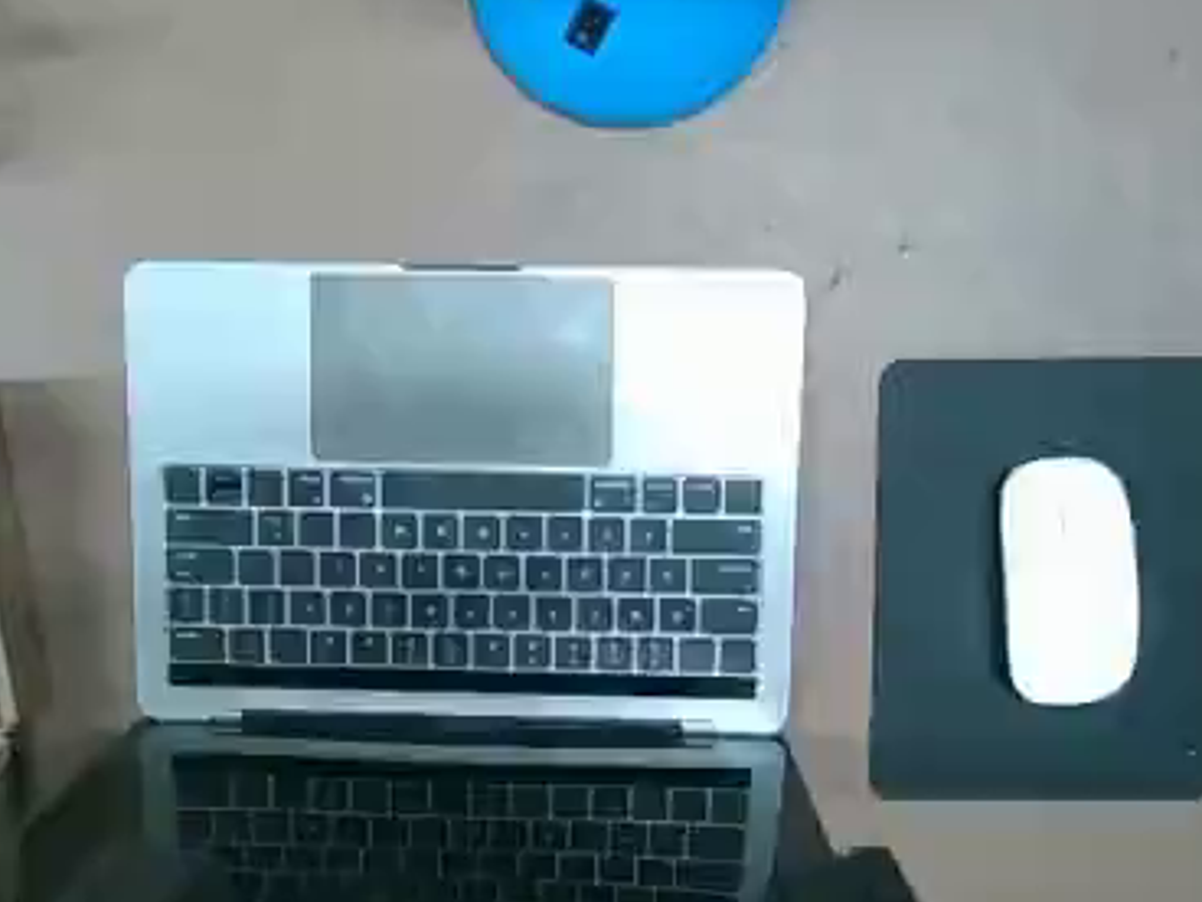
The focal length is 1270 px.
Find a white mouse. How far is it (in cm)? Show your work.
Location: (1066, 573)
Opposite edges: (1069, 459), (1069, 704)
Span in pixels = 704 - 459 = 245 px
Actual span: about 11.1 cm
Distance = focal length * actual span / span in pixels = 1270 * 11.1 / 245 = 57.5 cm
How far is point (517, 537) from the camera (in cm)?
57.8
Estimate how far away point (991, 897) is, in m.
0.602
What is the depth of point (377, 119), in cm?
56.1
